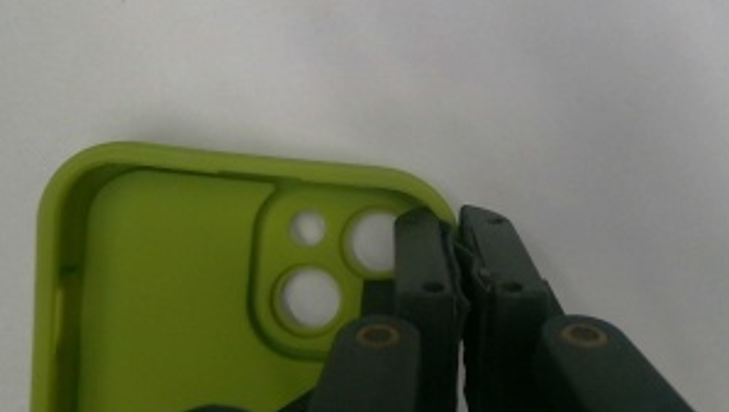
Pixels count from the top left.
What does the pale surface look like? It looks plain, with no printed pattern.
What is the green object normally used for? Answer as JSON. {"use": "protecting a phone"}
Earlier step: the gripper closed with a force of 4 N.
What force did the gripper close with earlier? The gripper closed with a force of 4 N.
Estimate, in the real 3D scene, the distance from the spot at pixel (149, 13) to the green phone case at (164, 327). 65 mm.
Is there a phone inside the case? No, the case is empty.
